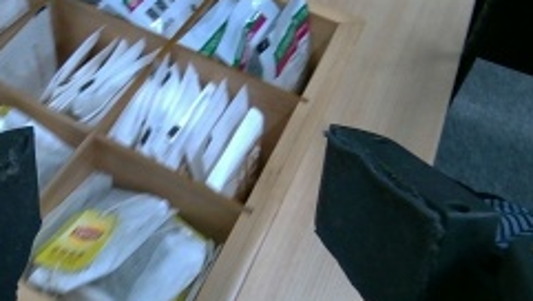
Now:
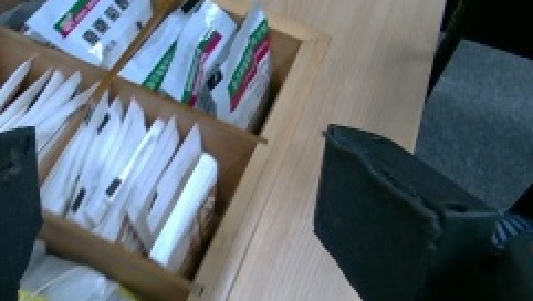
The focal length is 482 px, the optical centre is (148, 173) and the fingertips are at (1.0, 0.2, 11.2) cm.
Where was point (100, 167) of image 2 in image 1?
[163, 113]
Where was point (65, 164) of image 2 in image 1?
[133, 109]
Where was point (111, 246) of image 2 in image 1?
[172, 176]
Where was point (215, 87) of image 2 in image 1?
[263, 52]
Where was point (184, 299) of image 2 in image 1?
[235, 219]
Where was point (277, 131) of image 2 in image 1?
[316, 94]
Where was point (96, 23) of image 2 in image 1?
[157, 2]
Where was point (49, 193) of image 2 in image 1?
[120, 131]
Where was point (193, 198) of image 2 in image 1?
[242, 143]
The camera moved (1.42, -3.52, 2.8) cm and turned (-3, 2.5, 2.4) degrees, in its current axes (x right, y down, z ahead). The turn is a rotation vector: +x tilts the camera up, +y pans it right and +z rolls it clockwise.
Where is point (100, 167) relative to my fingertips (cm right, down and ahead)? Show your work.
Match in image 1: (163, 113)
Lens distortion: small
Corrected for the turn = (163, 113) rotated by (3, -2.5, -2.4) degrees = (139, 87)
Parallax in y = 87 - 167 = -80 px
Pixels from centre = 87 - 173 = -86 px
Depth = (focal length * move down - pixels from centre * move ahead) / parallax = (482 * (-3.52) - (-86) * 2.8) / (-80) = (-1696.64 - (-240.8)) / (-80) = -1455.84 / (-80) = 18.2 cm
Right of the camera = (x - centre x) * depth / focal length = (100 - 148) * 18.2 / 482 = -1.8 cm
Down from the camera = (y - centre y) * depth / focal length = (167 - 173) * 18.2 / 482 = -0.2 cm
Offset = (right, down, depth) - fingertips = (-1.8, -0.2, 18.2) - (1.0, 0.2, 11.2) = (-2.8, -0.4, 7.0) cm
If I closed now, would that point be between the fingertips? no
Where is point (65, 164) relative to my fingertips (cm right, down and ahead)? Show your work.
Match in image 1: (133, 109)
Lens distortion: small
Corrected for the turn = (133, 109) rotated by (3, -2.5, -2.4) degrees = (108, 84)
Parallax in y = 84 - 164 = -80 px
Pixels from centre = 84 - 173 = -89 px
Depth = (focal length * move down - pixels from centre * move ahead) / parallax = (482 * (-3.52) - (-89) * 2.8) / (-80) = (-1696.64 - (-249.2)) / (-80) = -1447.44 / (-80) = 18.1 cm
Right of the camera = (x - centre x) * depth / focal length = (65 - 148) * 18.1 / 482 = -3.1 cm
Down from the camera = (y - centre y) * depth / focal length = (164 - 173) * 18.1 / 482 = -0.3 cm
Offset = (right, down, depth) - fingertips = (-3.1, -0.3, 18.1) - (1.0, 0.2, 11.2) = (-4.1, -0.5, 6.9) cm
If I closed now, would that point be between the fingertips? no
